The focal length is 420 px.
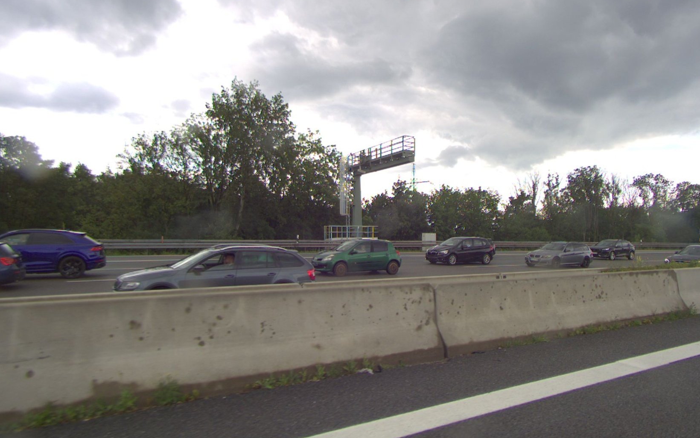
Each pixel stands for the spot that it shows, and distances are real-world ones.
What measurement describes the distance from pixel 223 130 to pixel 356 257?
129 feet

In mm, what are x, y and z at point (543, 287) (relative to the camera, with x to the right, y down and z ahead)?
(2886, 981, 6243)

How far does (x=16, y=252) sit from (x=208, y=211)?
43.4 meters

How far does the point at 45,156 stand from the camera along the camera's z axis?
7435cm

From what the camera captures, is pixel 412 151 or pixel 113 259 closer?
pixel 113 259

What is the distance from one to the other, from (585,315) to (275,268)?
21.1ft

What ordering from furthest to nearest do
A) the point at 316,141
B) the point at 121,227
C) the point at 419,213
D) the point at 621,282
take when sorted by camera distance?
the point at 419,213 → the point at 316,141 → the point at 121,227 → the point at 621,282

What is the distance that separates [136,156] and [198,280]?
4443 centimetres

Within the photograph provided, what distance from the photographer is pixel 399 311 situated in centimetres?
499

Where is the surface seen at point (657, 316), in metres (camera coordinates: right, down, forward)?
(5.39, 1.65, 7.33)

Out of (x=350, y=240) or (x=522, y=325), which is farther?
(x=350, y=240)

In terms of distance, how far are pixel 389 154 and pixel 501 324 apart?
2623 cm

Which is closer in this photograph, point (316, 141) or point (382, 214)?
point (316, 141)

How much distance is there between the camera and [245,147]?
47938mm

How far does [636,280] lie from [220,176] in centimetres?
5317

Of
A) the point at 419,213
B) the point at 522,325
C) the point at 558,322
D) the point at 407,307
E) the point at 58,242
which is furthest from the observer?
the point at 419,213

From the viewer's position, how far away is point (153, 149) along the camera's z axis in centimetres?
4841

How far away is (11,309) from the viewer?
639cm

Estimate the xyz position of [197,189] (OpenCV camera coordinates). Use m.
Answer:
(-19.89, -3.69, 54.98)

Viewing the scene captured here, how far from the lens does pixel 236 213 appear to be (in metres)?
52.5

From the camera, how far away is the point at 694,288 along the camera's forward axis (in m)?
8.53

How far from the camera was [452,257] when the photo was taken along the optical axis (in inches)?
934

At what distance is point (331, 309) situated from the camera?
4.55 m
